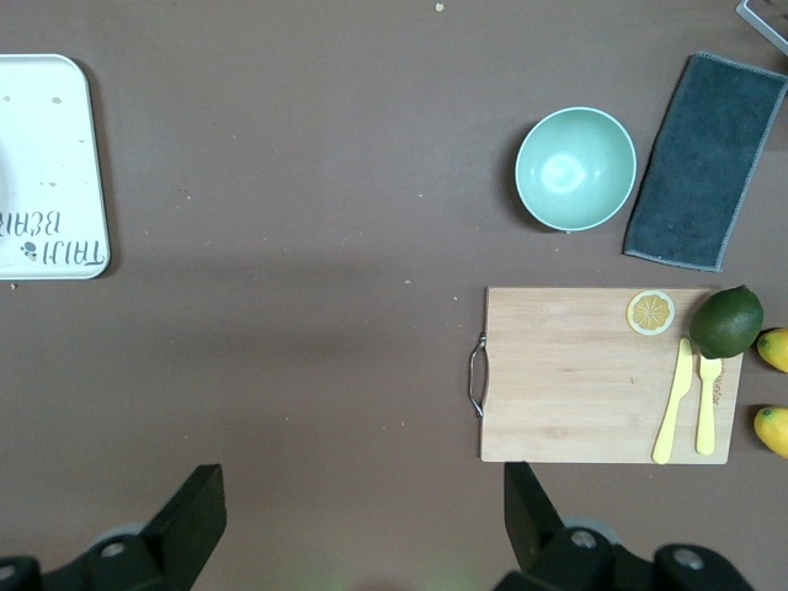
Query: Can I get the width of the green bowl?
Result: 13.4 cm
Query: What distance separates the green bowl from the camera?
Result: 56.2 cm
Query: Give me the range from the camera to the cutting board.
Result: 61.2 cm
